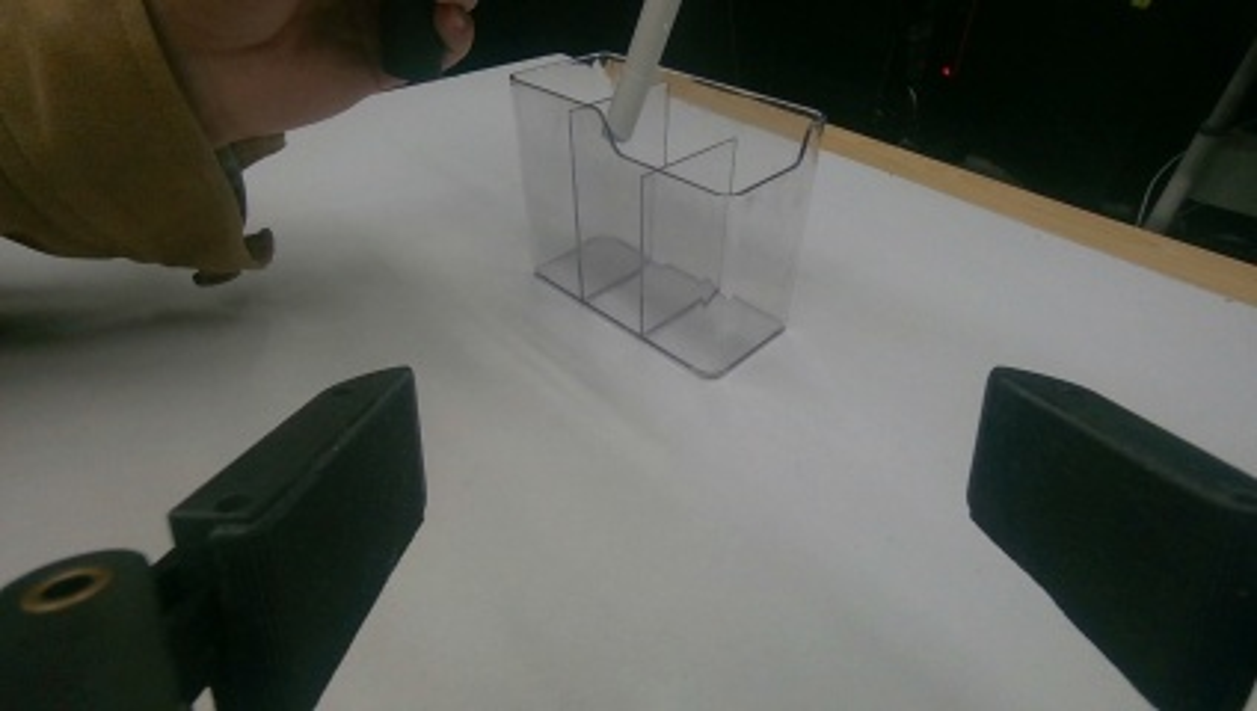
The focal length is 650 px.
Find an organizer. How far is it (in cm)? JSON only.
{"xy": [698, 223], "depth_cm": 23.6}
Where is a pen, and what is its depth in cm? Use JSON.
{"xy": [644, 60], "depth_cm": 22.8}
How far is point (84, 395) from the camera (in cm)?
26.5
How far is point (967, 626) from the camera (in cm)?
19.2
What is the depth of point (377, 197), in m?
0.41
